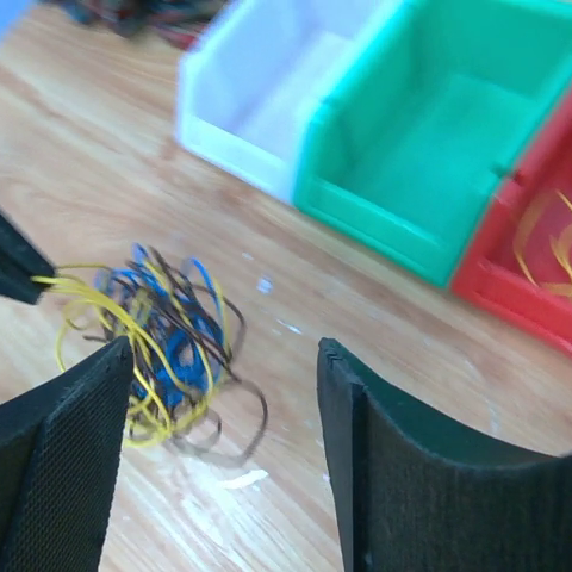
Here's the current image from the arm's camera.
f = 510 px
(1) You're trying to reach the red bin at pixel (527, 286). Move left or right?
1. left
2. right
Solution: 2. right
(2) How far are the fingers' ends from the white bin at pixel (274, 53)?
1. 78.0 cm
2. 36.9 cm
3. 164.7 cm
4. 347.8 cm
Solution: 2. 36.9 cm
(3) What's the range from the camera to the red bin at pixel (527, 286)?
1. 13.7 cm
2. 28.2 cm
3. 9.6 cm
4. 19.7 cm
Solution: 2. 28.2 cm
